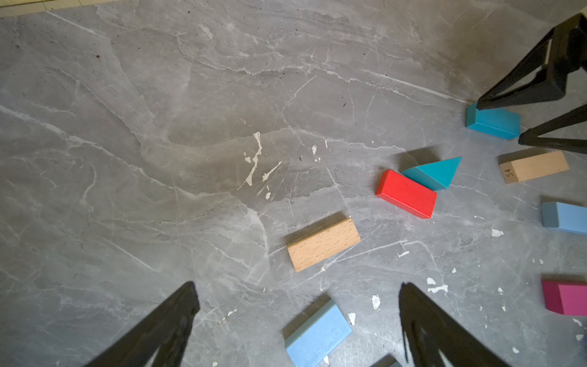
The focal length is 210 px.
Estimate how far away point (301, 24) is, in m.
0.279
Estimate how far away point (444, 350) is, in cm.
6.7
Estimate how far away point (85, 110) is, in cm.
23.0
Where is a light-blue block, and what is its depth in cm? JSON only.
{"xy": [325, 330], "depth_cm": 19.2}
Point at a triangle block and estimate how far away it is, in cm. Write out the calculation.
Pixel: (433, 175)
Endpoints: (431, 163), (436, 190)
Apparent size = sqrt((436 - 431)**2 + (190 - 163)**2) = 27 px
True size ~ 3.0 cm
Depth = focal length * true size / apparent size = 210 * 3.0 / 27 = 23.3 cm
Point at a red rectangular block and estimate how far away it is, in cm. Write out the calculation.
Pixel: (402, 191)
Endpoints: (380, 181), (434, 208)
Apparent size = sqrt((434 - 380)**2 + (208 - 181)**2) = 60 px
True size ~ 6.3 cm
Depth = focal length * true size / apparent size = 210 * 6.3 / 60 = 22.1 cm
